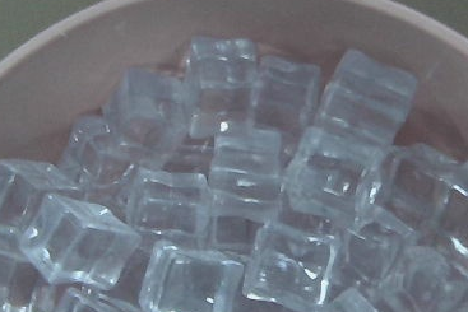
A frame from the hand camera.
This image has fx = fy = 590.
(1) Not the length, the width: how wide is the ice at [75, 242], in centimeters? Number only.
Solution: 3.0
